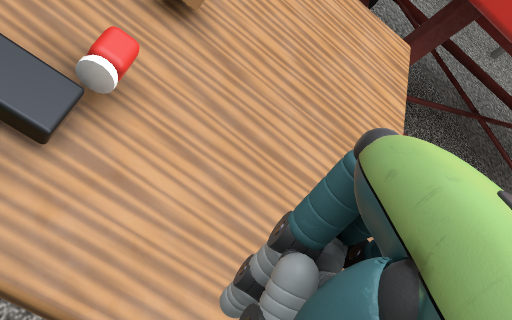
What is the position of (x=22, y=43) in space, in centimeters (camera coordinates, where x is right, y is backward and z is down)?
(-20.8, -40.6, -10.4)

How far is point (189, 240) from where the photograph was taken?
0.416 meters

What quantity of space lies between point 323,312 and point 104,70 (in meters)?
0.333

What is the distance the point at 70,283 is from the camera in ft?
1.126

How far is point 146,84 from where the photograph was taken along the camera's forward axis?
46.6cm

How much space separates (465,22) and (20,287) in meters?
1.399

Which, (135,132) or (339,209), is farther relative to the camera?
(135,132)

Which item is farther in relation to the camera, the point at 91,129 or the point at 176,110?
the point at 176,110

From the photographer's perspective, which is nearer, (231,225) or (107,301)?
(107,301)

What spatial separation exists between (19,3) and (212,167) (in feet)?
0.775

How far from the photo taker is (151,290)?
376mm

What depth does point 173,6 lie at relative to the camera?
0.539 metres

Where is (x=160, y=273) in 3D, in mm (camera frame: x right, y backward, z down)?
(-81, -387, 96)

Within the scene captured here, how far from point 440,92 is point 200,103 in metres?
2.342

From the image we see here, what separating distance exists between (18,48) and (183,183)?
18.2 cm

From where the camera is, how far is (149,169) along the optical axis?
1.393ft

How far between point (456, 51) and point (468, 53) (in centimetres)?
73.5

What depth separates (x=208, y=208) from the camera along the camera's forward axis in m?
0.443

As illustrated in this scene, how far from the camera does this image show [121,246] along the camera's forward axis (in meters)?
0.378

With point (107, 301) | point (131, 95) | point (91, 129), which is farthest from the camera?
point (131, 95)

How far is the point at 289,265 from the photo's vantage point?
148 millimetres

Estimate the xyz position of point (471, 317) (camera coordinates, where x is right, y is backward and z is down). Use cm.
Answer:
(3.6, -7.6, 2.6)

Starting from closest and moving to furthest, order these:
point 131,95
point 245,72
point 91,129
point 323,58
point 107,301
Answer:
point 107,301, point 91,129, point 131,95, point 245,72, point 323,58
